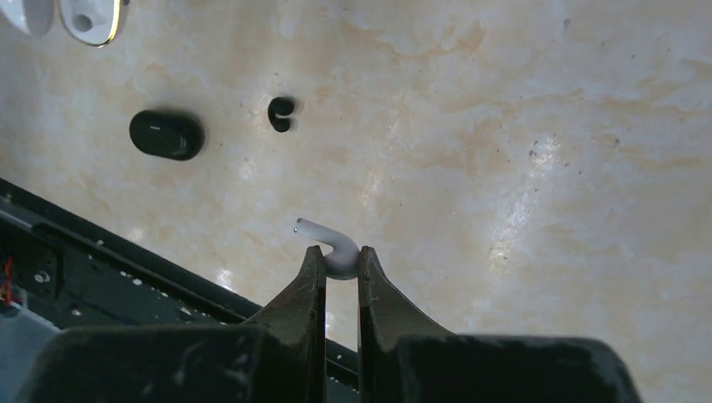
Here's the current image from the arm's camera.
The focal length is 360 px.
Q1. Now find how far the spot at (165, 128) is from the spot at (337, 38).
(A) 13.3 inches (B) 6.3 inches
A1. B

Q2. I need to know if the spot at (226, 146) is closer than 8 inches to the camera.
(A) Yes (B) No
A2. B

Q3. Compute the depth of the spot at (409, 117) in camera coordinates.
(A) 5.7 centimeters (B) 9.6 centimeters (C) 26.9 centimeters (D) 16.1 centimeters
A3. C

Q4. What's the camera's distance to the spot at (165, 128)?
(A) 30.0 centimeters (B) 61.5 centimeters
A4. A

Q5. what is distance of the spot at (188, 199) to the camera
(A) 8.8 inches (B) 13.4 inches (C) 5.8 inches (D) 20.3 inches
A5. B

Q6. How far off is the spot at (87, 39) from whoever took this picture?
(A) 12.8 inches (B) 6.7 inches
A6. B

